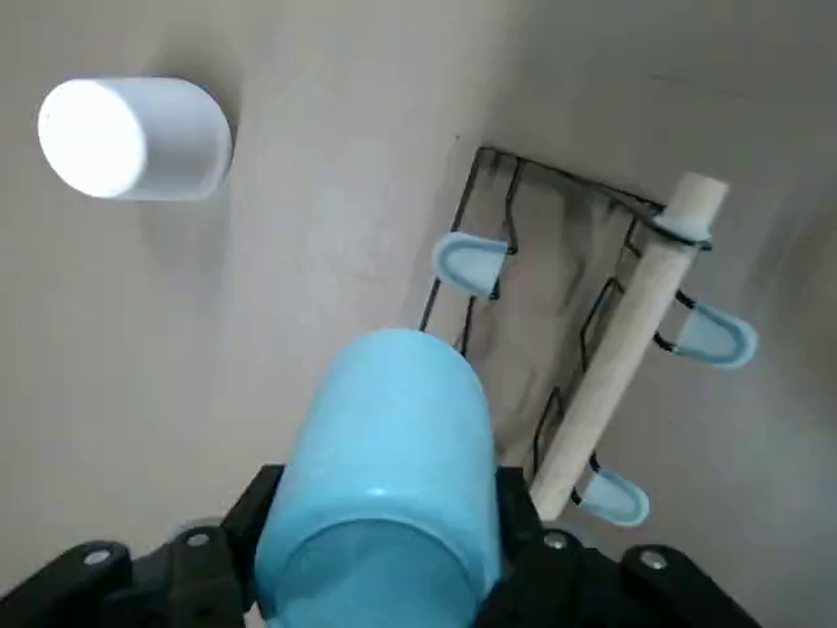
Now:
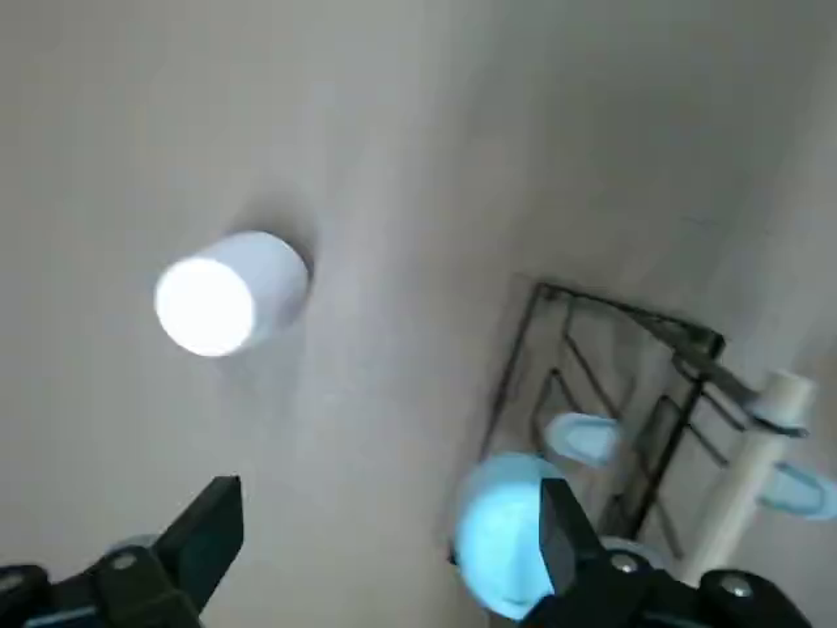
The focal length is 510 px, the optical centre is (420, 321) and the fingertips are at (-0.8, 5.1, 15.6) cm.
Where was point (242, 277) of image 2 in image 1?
[132, 107]
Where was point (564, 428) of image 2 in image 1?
[444, 250]
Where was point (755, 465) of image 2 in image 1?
[654, 285]
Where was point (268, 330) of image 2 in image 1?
[176, 183]
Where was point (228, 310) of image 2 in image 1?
[116, 144]
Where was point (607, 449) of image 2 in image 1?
[492, 277]
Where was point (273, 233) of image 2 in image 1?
[192, 81]
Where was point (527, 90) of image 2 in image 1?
out of view
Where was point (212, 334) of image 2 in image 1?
[98, 170]
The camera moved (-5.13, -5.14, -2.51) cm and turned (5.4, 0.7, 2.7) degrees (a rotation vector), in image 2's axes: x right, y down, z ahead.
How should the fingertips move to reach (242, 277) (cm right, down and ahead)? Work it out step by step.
In image 1: (132, 107)
Lens distortion: small
Without the rotation = (132, 107) rotated by (-5.4, -0.7, -2.7) degrees = (125, 174)
Disparity in x = 125 - 242 = -117 px
Pixels from centre = 125 - 420 = -295 px
Depth = (focal length * move right - pixels from centre * move ahead) / disparity = (510 * (-5.13) - (-295) * (-2.51)) / (-117) = (-2616.3 - 740.45) / (-117) = -3356.75 / (-117) = 28.7 cm
Right of the camera = (x - centre x) * depth / focal length = (242 - 420) * 28.7 / 510 = -10.0 cm
Down from the camera = (y - centre y) * depth / focal length = (277 - 321) * 28.7 / 510 = -2.5 cm
Offset = (right, down, depth) - fingertips = (-10.0, -2.5, 28.7) - (-0.8, 5.1, 15.6) = (-9.2, -7.6, 13.1) cm
If I closed now, would that point be between the fingertips? no
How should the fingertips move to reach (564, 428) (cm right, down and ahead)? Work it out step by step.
In image 1: (444, 250)
Lens distortion: small
Without the rotation = (444, 250) rotated by (-5.4, -0.7, -2.7) degrees = (435, 298)
Disparity in y = 298 - 428 = -130 px
Pixels from centre = 298 - 321 = -23 px
Depth = (focal length * move down - pixels from centre * move ahead) / disparity = (510 * (-5.14) - (-23) * (-2.51)) / (-130) = (-2621.4 - 57.73) / (-130) = -2679.13 / (-130) = 20.6 cm
Right of the camera = (x - centre x) * depth / focal length = (564 - 420) * 20.6 / 510 = 5.8 cm
Down from the camera = (y - centre y) * depth / focal length = (428 - 321) * 20.6 / 510 = 4.3 cm
Offset = (right, down, depth) - fingertips = (5.8, 4.3, 20.6) - (-0.8, 5.1, 15.6) = (6.6, -0.8, 5.0) cm
If I closed now, would that point be between the fingertips? no
